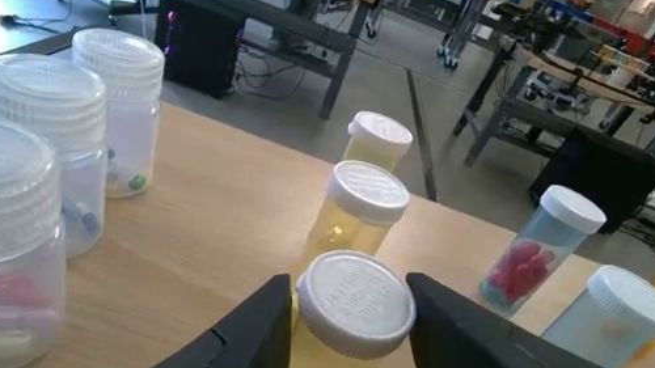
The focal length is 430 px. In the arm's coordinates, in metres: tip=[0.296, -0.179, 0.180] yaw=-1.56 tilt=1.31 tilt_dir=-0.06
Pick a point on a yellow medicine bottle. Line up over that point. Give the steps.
Yellow medicine bottle: pixel (355, 303)
Spot straight below the gripper: (356, 290)
Gap right in the image: about -0.005 m
Gap up in the image: about -0.015 m
Image right, in the arm's axes = (cos(yaw), sin(yaw)) = (cos(-1.56), sin(-1.56)) = (0.011, -1.000)
Image up, in the arm's axes = (-sin(yaw), cos(yaw)) = (1.000, 0.011)
Move = gap right * image right + gap up * image up = -0.005 * (0.011, -1.000) + (-0.015) * (1.000, 0.011) = (-0.015, 0.005) m
New position = tip + move = (0.296, -0.179) + (-0.015, 0.005) = (0.281, -0.174) m
Distance to move = sqrt((-0.015)^2 + 0.005^2) = 0.016 m
Lined up before moving (within 0.02 m)? 0.016 < 0.02, so yes
